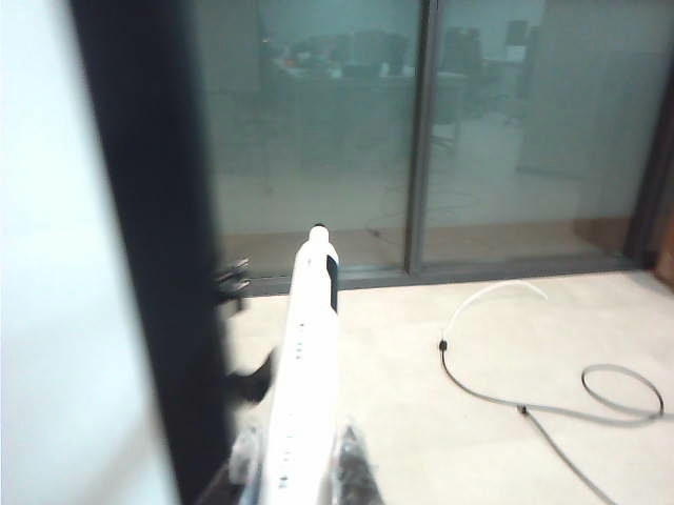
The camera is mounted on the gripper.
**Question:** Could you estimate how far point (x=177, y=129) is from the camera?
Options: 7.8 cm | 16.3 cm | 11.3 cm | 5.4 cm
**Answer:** 16.3 cm

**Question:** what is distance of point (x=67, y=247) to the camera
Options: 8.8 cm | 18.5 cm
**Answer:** 18.5 cm

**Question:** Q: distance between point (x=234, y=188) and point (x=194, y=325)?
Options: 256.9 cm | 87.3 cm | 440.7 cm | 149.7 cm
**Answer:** 149.7 cm

